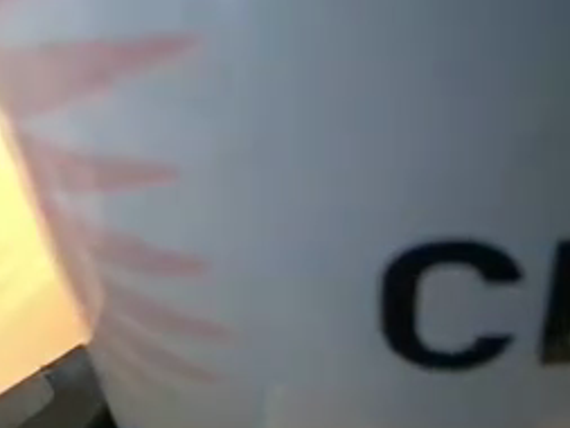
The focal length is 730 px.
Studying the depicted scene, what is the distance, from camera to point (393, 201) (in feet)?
0.139

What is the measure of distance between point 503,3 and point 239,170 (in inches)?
0.70

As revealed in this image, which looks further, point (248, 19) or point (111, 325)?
point (111, 325)

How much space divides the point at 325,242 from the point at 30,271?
0.983ft

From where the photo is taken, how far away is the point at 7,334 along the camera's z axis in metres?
0.300

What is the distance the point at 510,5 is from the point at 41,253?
0.318 metres

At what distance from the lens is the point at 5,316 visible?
1.001ft

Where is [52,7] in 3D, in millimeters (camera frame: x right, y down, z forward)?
(-13, -12, 43)

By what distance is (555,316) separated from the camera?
0.047 m

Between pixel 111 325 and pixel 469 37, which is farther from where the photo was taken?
pixel 111 325

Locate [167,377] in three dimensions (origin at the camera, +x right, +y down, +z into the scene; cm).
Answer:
(-0.9, 1.3, 5.8)

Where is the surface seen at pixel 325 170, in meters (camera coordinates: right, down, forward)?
(0.002, -0.003, 0.042)

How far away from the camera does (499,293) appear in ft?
0.149

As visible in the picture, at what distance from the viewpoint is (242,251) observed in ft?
0.154

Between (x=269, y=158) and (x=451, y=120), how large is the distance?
0.035 feet

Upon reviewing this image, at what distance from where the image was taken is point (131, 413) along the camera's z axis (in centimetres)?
6.6

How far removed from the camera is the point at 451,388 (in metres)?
0.050

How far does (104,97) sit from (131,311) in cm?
1.8

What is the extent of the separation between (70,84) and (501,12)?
0.026 metres

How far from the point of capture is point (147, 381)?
2.38 inches
